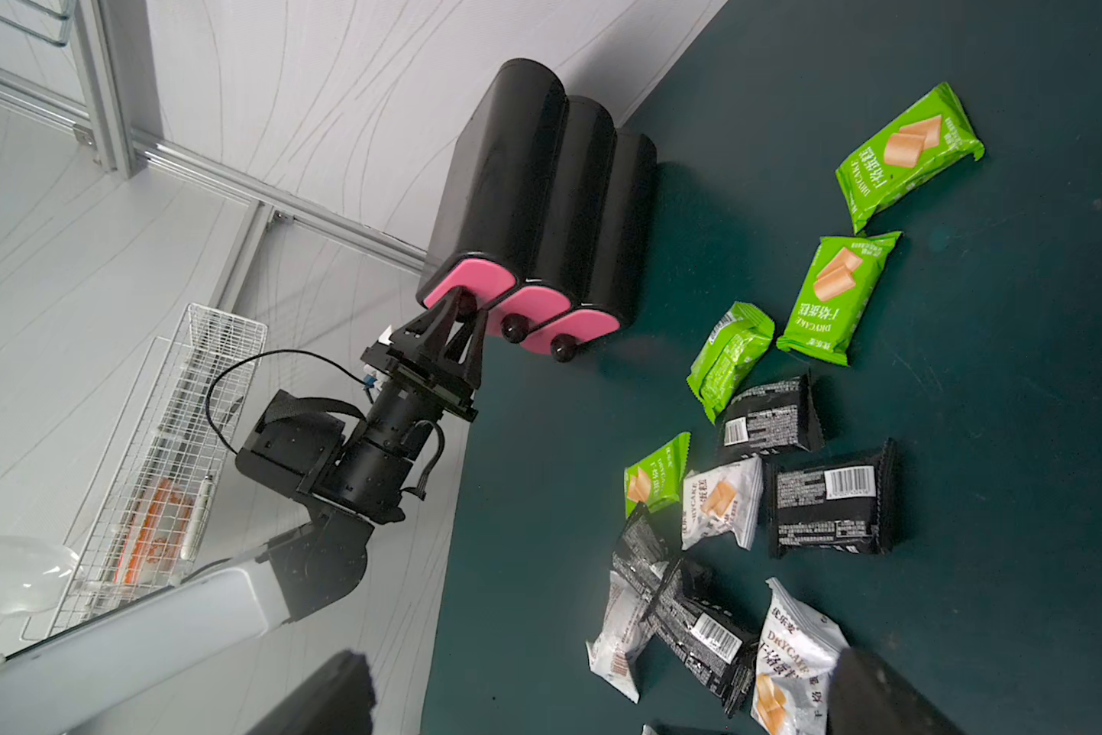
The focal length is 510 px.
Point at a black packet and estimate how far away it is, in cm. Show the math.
Position in the image: (832, 503)
Opposite edges: (768, 500), (895, 495)
Span in pixels = sqrt((895 - 768)^2 + (500 - 495)^2) = 127 px
Actual span ≈ 7.2 cm
Distance = focal length * actual span / span in pixels = 510 * 7.2 / 127 = 28.9 cm
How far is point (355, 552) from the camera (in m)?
0.423
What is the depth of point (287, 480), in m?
0.409
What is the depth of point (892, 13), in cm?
35.4
